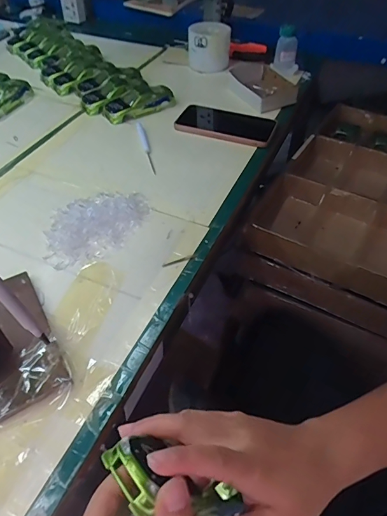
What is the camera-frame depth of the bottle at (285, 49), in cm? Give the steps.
Edges: (289, 24), (283, 68)
True size across the line of sight ≈ 8.5 cm
Apparent size = √((289 - 283)² + (68 - 24)²) = 44 px
Focal length ≈ 390 px
Depth = focal length · true size / apparent size = 390 · 8.5 / 44 = 75.3 cm
